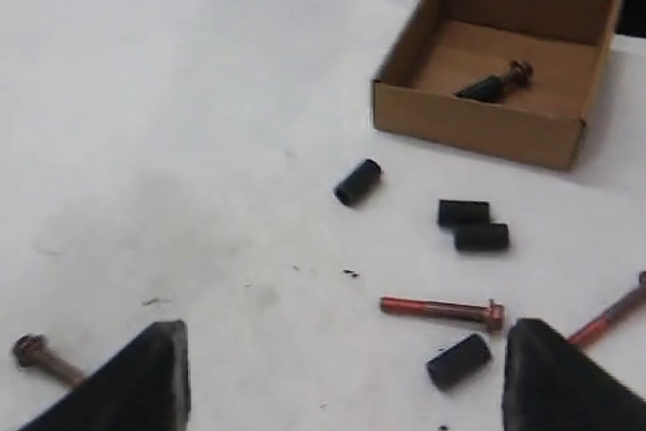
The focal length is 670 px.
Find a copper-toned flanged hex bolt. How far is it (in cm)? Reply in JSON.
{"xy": [492, 316], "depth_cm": 38.9}
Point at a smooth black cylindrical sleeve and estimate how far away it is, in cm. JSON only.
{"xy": [470, 355], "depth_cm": 37.0}
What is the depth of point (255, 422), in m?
0.368
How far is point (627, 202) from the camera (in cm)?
45.1
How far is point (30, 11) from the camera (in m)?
0.620
